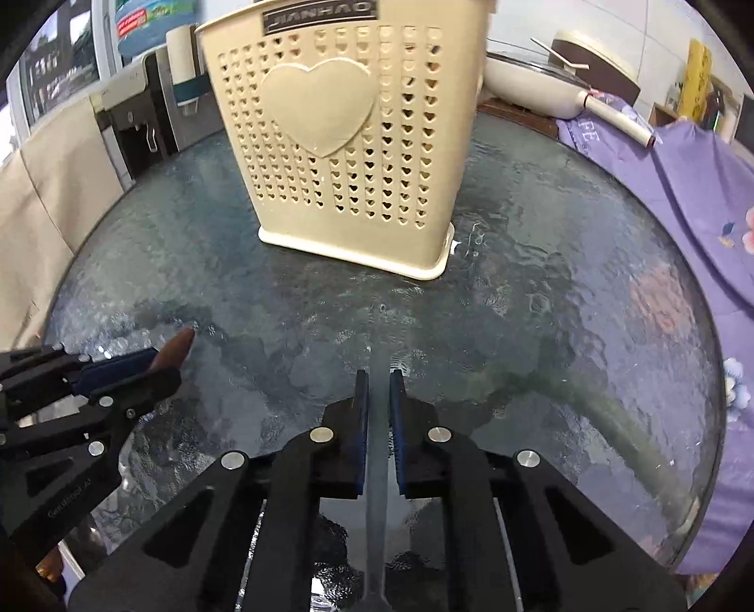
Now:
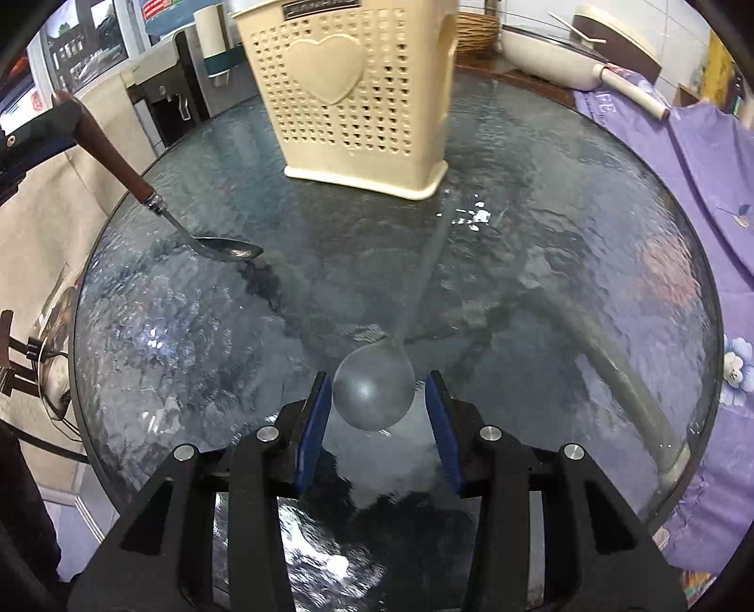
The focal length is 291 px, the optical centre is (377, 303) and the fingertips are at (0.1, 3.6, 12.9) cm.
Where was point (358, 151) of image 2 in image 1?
[355, 218]
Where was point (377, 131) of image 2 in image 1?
[381, 195]
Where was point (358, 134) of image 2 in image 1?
[355, 197]
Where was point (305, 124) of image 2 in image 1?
[284, 179]
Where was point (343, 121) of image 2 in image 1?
[336, 179]
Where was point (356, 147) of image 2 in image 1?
[352, 213]
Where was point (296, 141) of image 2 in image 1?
[272, 199]
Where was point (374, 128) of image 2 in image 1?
[378, 191]
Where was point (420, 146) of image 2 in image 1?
[437, 216]
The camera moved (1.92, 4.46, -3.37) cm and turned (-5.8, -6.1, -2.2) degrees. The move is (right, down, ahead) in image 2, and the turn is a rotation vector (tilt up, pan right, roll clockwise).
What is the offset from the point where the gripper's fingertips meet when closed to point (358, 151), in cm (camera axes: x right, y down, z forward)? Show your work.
Same point in image 1: (355, 218)
Lens distortion: too large to triangulate
Depth by eye ≈ 18.4 cm
Right of the camera ≈ -1.3 cm
Down from the camera ≈ -10.7 cm
From the fingertips = (right, down, depth) - fingertips = (-1.3, -10.7, 18.4) - (0.1, 3.6, 12.9) = (-1.4, -14.3, 5.5) cm
Between the fingers? no
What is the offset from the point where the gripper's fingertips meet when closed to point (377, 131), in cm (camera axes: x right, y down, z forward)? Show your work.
Same point in image 1: (381, 195)
Lens distortion: large, but it mostly cancels out here
With the camera's turn undone = (381, 195) rotated by (5.8, 6.1, 2.2) degrees = (418, 160)
Parallax in x = 418 - 377 = 41 px
Pixels from centre = 418 - 377 = 41 px
Depth = (focal length * move right - pixels from centre * move ahead) / parallax = (291 * 1.92 - 41 * (-3.37)) / 41 = (558.72 - (-138.17)) / 41 = 696.89 / 41 = 17.0 cm
Right of the camera ≈ 0.0 cm
Down from the camera ≈ -11.5 cm
From the fingertips = (right, down, depth) - fingertips = (0.0, -11.5, 17.0) - (0.1, 3.6, 12.9) = (-0.1, -15.1, 4.1) cm
Between the fingers? no
